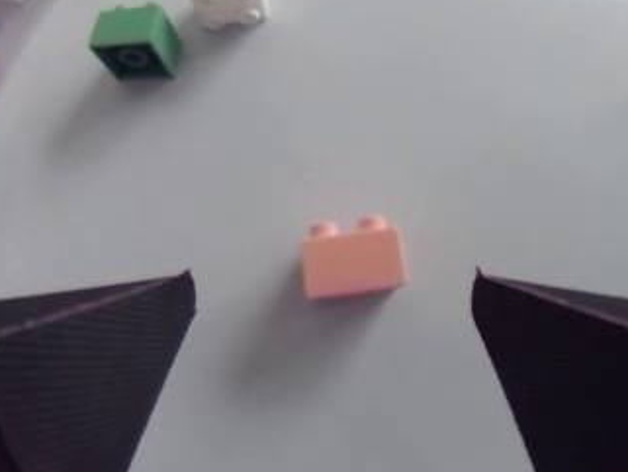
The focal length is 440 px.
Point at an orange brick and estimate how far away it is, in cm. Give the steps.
Location: (353, 261)
Edges: (301, 263), (402, 250)
Apparent size = sqrt((402 - 301)^2 + (263 - 250)^2) = 102 px
Actual size ≈ 3.1 cm
Distance = focal length * actual size / apparent size = 440 * 3.1 / 102 = 13.4 cm
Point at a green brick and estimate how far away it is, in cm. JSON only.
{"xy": [135, 44], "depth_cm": 16.3}
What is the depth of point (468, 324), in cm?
15.6
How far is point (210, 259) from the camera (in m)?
0.166
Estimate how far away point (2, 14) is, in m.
0.176
